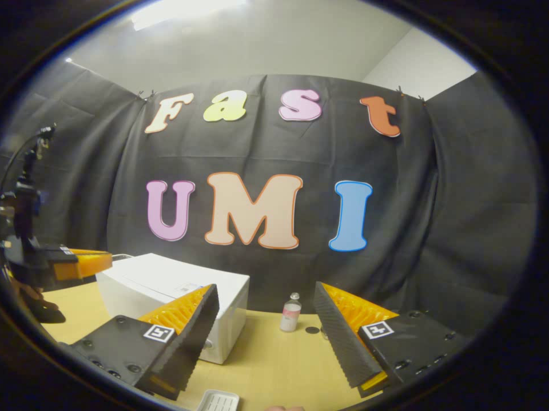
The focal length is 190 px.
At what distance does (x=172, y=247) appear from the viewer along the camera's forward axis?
69.2 centimetres

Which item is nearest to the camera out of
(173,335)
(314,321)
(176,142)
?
(173,335)

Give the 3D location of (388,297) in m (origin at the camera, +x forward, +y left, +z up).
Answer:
(0.642, -0.551, -0.487)

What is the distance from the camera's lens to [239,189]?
0.692 meters

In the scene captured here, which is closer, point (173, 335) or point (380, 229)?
point (173, 335)

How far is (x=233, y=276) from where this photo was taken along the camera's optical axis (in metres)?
0.535

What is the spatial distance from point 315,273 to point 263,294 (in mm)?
233

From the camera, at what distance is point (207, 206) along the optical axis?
0.696m

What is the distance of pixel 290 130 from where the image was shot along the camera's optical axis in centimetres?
70.6

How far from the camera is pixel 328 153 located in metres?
0.684

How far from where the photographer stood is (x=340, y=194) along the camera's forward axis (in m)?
0.671

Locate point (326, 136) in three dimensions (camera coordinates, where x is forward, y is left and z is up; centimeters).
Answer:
(69.0, -21.6, 32.3)

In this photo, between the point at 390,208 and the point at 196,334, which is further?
the point at 390,208

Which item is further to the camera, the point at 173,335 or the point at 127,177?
the point at 127,177

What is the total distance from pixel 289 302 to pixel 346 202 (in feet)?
1.535

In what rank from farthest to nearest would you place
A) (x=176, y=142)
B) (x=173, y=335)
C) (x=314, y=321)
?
(x=176, y=142)
(x=314, y=321)
(x=173, y=335)

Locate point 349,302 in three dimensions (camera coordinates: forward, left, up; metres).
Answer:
(0.107, -0.055, -0.078)

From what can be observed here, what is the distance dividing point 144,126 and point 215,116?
477 mm

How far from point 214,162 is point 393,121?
862mm

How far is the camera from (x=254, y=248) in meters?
0.675

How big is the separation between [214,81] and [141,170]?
0.694 metres

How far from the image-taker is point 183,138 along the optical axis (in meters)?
0.737

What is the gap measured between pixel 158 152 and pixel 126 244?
0.566 metres
